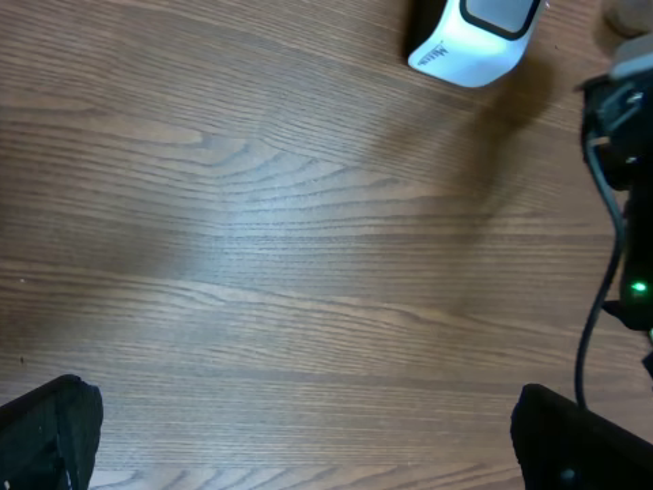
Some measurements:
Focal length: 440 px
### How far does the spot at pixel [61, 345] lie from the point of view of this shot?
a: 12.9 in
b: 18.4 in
a

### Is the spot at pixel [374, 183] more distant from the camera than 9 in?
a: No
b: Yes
b

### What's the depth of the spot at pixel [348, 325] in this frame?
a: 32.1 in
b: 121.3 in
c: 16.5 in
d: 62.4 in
c

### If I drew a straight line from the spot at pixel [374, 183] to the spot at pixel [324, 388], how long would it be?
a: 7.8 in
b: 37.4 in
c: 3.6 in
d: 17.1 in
a

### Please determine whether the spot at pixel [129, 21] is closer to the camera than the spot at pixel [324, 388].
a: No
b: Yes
b

